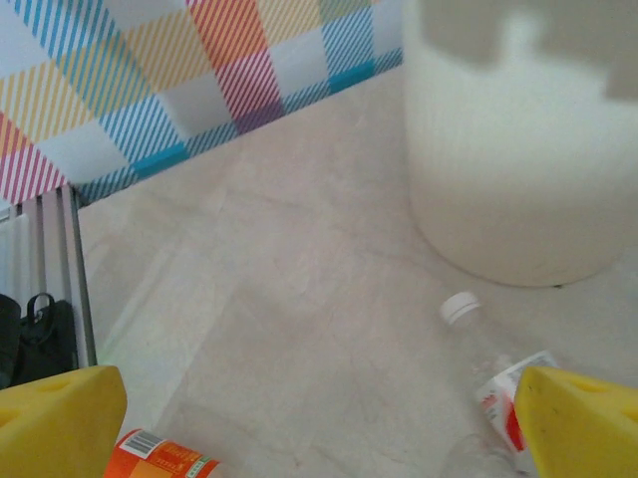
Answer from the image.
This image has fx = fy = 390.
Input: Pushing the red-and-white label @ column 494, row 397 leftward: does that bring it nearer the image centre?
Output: yes
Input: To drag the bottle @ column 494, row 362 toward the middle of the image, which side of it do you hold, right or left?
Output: left
